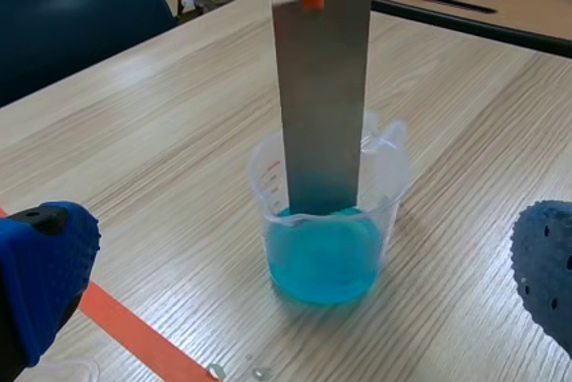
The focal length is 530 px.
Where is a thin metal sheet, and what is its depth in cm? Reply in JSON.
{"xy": [320, 44], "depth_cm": 21.9}
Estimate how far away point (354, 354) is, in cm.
30.8
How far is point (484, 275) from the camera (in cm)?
34.8
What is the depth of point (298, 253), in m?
0.312
